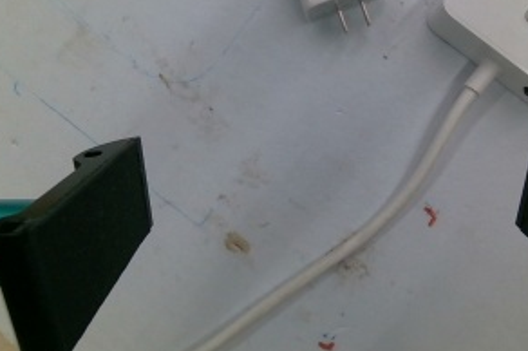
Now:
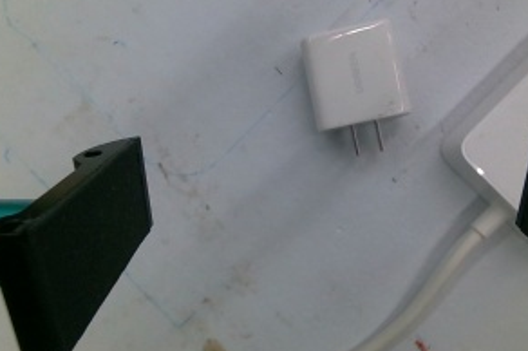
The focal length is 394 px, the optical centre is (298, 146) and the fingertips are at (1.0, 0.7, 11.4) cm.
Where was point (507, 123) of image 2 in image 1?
out of view
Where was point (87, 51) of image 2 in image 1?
out of view
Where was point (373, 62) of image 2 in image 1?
out of view
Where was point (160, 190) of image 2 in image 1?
[164, 100]
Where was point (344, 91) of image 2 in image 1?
out of view
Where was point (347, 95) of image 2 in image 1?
out of view
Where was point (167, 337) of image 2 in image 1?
[190, 236]
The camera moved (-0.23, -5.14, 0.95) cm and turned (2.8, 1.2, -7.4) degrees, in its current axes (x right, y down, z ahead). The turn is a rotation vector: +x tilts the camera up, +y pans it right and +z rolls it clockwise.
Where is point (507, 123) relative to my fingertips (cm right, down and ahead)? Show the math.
In image 1: out of view, so can't triangulate
Estimated depth ≈ 18.6 cm
Right of the camera = (x - centre x) · depth / focal length = (507 - 298) · 18.6 / 394 = 9.9 cm
Down from the camera = (y - centre y) · depth / focal length = (123 - 146) · 18.6 / 394 = -1.1 cm
Offset = (right, down, depth) - fingertips = (9.9, -1.1, 18.6) - (1.0, 0.7, 11.4) = (8.9, -1.8, 7.2) cm
Between the fingers? no
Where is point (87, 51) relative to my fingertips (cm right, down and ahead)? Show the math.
In image 1: out of view, so can't triangulate
Estimated depth ≈ 22.9 cm
Right of the camera ≈ -12.4 cm
Down from the camera ≈ -5.6 cm
Offset = (right, down, depth) - fingertips = (-12.4, -5.6, 22.9) - (1.0, 0.7, 11.4) = (-13.4, -6.3, 11.5) cm
Between the fingers? no
